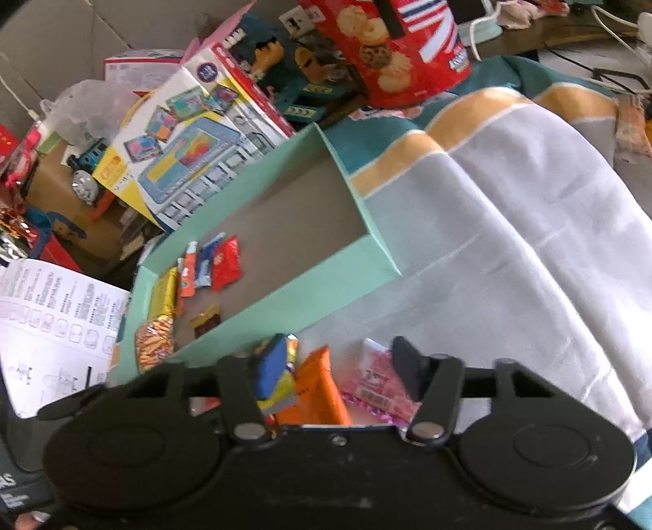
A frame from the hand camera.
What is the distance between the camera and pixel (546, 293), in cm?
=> 17.8
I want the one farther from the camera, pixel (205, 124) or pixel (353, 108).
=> pixel (353, 108)
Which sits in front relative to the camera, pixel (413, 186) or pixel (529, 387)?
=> pixel (529, 387)
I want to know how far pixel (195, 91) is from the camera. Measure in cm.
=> 33.4
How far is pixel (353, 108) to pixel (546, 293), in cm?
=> 41.1
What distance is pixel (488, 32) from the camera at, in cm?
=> 37.4
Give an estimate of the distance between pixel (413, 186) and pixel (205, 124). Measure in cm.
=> 31.3
